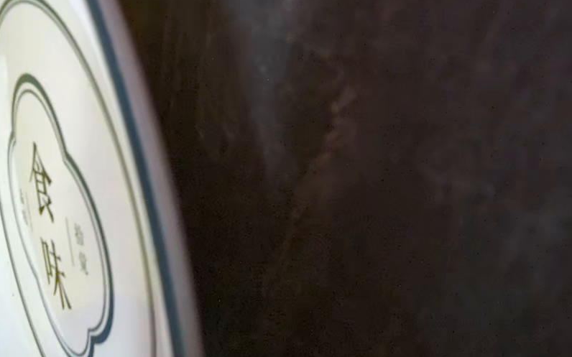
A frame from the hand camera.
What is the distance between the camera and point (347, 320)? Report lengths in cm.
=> The depth is 8.4 cm.
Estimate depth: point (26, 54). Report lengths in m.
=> Roughly 0.124 m from the viewpoint.
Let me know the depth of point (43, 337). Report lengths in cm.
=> Estimated at 15.1 cm.
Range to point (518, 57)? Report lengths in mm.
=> It's roughly 66 mm from the lens.
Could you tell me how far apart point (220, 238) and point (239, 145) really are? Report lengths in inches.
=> Roughly 0.8 in in a straight line.
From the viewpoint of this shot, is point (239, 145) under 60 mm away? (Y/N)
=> N
